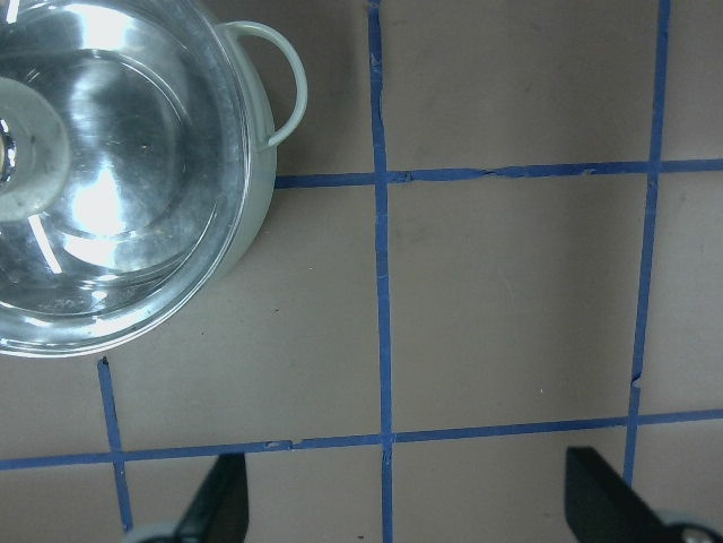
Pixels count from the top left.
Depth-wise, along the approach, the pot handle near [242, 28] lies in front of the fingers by 0.165 m.
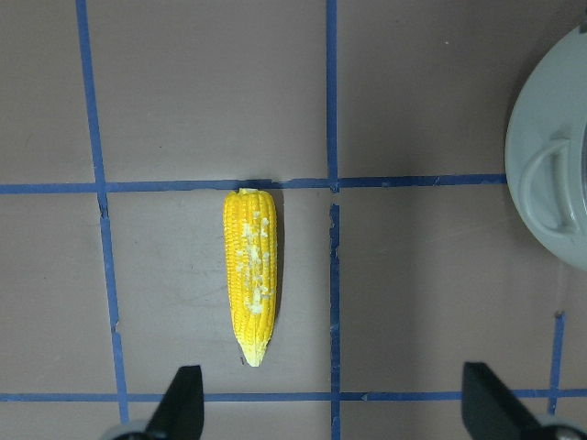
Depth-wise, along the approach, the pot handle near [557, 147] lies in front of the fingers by 0.153 m.
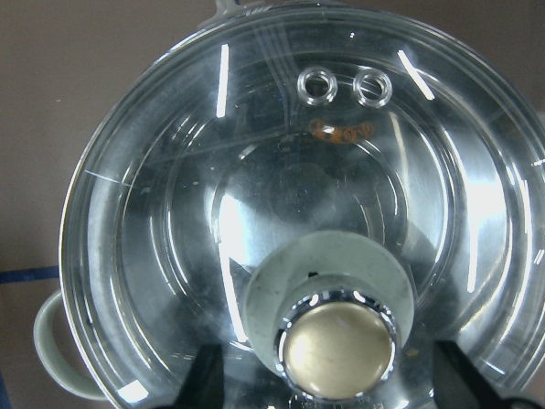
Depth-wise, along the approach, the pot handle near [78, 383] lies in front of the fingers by 0.056 m.
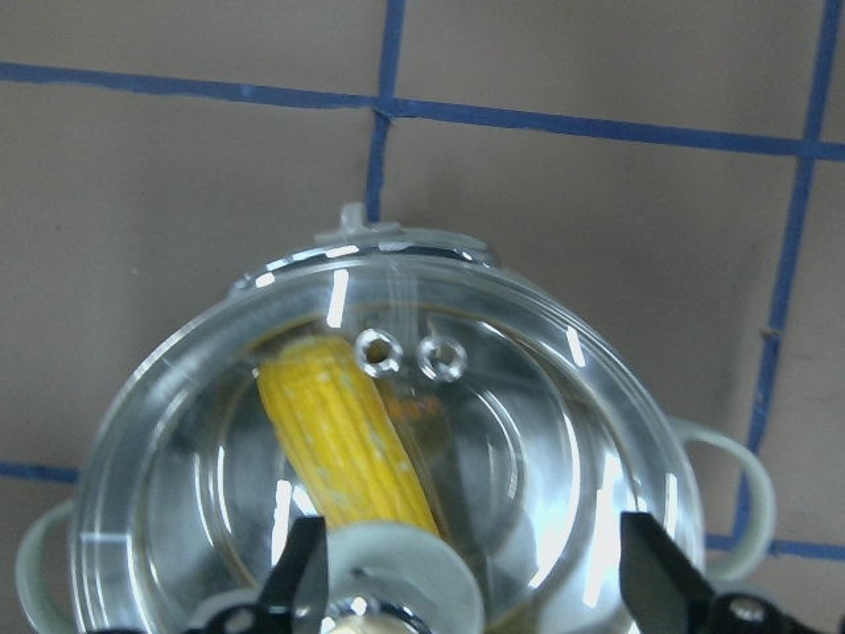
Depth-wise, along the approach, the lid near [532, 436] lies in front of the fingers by 0.123 m.
